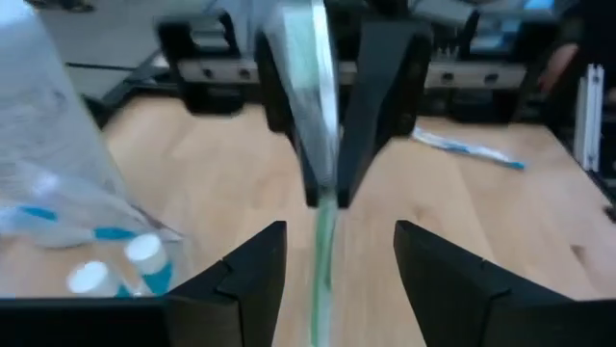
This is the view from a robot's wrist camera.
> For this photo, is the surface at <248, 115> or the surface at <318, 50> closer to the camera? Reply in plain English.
The surface at <318, 50>, I think.
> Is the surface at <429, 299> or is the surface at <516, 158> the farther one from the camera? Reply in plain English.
The surface at <516, 158> is the farther one.
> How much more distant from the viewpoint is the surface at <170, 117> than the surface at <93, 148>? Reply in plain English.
204 mm behind.
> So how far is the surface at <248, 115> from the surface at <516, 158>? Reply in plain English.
I get 418 mm.
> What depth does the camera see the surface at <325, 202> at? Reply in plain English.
I'd estimate 103 mm.
